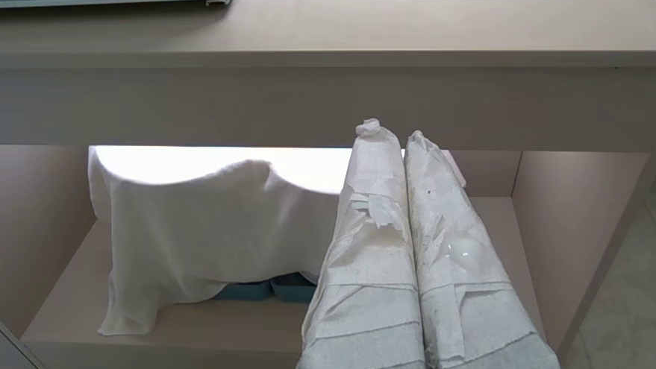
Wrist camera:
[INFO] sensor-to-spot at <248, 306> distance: 79.6 centimeters
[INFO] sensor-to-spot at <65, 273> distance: 87.7 centimeters
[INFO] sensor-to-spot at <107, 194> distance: 76.3 centimeters
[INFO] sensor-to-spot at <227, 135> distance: 45.7 centimeters
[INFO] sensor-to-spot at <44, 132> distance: 47.8 centimeters
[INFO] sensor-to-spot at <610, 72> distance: 37.0 centimeters
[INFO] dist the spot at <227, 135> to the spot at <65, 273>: 59.3 centimeters
